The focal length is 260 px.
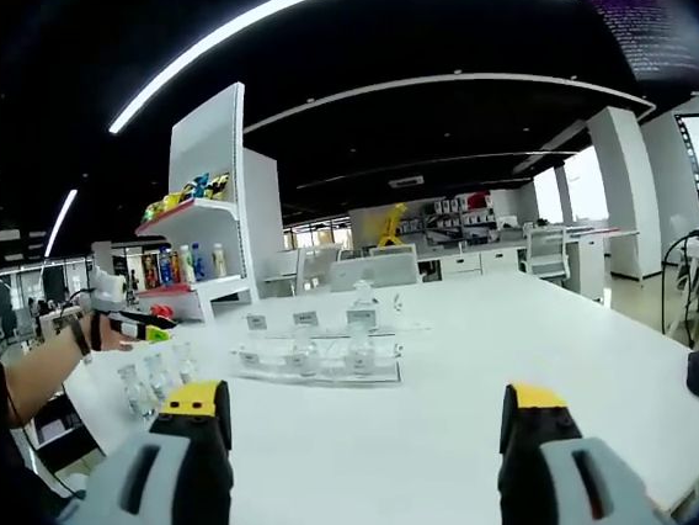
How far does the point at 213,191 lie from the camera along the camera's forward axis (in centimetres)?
119.8

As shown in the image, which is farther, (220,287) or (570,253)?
(570,253)

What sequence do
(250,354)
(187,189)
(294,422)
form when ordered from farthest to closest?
(187,189), (250,354), (294,422)

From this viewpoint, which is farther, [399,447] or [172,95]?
[172,95]

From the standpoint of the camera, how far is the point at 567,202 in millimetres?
4571

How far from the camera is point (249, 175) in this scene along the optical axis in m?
3.23

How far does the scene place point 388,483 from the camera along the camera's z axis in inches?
6.97

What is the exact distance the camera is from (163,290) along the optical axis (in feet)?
3.37

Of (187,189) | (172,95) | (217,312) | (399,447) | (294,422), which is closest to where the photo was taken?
(399,447)

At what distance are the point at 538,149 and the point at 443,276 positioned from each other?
4.42 m

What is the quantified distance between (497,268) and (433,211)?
410.0cm

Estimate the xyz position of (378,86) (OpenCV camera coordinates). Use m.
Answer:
(0.299, -2.014, 2.475)

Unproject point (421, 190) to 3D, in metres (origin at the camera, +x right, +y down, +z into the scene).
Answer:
(1.792, -1.816, 6.173)

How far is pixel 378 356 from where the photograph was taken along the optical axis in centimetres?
39.0

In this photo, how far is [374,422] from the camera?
0.936 feet

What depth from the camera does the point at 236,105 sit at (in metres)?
1.24

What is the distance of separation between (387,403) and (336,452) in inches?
4.48

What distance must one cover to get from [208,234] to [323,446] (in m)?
1.35

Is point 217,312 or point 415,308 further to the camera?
point 217,312

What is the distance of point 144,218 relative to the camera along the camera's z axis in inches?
47.92

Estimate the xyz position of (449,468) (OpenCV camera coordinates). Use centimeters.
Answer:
(9.3, 20.0, 17.8)

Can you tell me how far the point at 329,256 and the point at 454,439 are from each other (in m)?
1.70

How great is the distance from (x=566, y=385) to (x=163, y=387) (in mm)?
634
